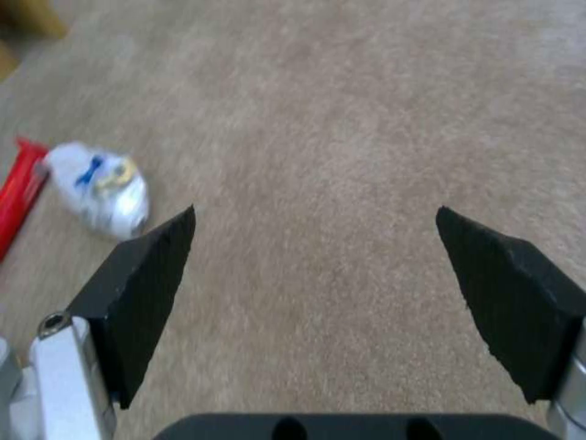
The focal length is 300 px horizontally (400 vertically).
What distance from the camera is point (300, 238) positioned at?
354mm

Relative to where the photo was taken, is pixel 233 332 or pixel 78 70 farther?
pixel 78 70

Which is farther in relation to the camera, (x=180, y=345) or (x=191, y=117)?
(x=191, y=117)

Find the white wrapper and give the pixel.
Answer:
(101, 189)

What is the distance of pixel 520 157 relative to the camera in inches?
13.65

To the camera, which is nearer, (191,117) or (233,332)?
(233,332)

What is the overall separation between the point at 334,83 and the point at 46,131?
0.53 m

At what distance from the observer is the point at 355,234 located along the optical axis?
34.4 centimetres

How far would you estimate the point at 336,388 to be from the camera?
279 millimetres

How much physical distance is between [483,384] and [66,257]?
0.51 m

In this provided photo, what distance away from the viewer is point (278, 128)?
0.44m

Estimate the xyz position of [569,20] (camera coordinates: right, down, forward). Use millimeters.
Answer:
(398, -214, 427)

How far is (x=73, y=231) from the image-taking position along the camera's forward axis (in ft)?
1.40

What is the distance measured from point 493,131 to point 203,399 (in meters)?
0.41

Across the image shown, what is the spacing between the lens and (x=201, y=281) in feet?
1.16

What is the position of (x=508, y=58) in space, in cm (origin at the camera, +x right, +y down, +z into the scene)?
(30.4, -16.9, 41.7)

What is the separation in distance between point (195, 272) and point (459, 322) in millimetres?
292

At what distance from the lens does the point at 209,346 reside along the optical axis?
12.53 inches
